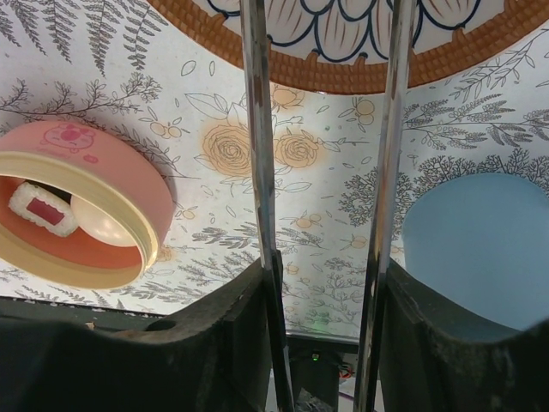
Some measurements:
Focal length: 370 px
Centering the tool tip on the salmon-pink bowl at pixel (64, 154) calls for a sideways translation of 6 inches to the left.
The remaining forward travel before the fingers are even with the salmon-pink bowl at pixel (64, 154) is 3 inches.
The distance separating the white egg at pixel (94, 221) from the fingertips is 6 inches.
